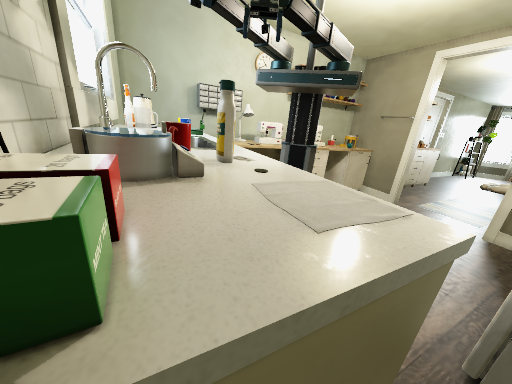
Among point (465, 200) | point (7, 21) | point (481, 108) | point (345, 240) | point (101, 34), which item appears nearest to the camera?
point (345, 240)

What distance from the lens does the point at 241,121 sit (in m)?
2.756

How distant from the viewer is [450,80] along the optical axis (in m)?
4.066

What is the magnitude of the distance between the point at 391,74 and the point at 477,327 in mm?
3287

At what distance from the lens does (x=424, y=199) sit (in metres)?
3.639

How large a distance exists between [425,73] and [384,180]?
60.11 inches

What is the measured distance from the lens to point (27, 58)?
1.450ft

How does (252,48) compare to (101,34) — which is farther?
(252,48)

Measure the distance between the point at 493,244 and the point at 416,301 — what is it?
124.76 inches

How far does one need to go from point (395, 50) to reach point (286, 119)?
1.831 meters

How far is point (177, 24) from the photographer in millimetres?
2102

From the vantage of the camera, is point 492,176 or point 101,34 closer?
point 101,34

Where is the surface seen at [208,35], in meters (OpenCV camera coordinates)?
(-0.536, -1.765, 2.256)

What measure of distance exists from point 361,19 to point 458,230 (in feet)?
9.416

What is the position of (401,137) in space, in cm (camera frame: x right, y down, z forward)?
(217.8, -81.6, 299.5)

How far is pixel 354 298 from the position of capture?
16.8 centimetres

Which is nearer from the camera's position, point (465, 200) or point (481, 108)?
point (465, 200)

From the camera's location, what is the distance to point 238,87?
8.494 feet

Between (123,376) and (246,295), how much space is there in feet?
0.248

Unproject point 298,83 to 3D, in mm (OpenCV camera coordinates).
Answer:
(247, -630, 1163)

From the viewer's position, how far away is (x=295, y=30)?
2.601 m

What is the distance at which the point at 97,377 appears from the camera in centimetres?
9.2

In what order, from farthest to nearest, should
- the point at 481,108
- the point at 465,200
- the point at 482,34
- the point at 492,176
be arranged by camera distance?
the point at 492,176 → the point at 481,108 → the point at 465,200 → the point at 482,34
